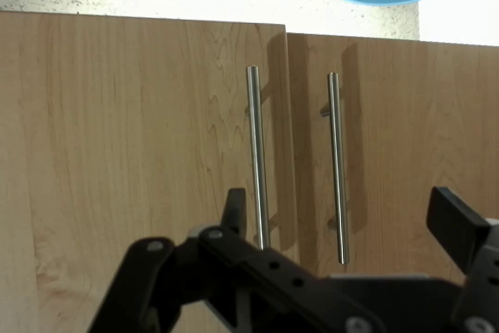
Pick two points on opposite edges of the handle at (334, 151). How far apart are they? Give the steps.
Real span ≈ 20.3 cm
Endpoints: (328, 74), (343, 264)
Span in pixels = sqrt((343 - 328)^2 + (264 - 74)^2) = 191 px
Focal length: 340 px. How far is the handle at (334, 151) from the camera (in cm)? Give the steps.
Depth = focal length * real span / span in pixels = 340 * 20.3 / 191 = 36.1 cm
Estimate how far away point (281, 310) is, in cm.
8.1
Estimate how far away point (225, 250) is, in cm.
10.6
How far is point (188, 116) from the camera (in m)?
0.34
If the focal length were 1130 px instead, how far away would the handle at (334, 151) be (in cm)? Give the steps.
Depth = focal length * real span / span in pixels = 1130 * 20.3 / 191 = 120.1 cm
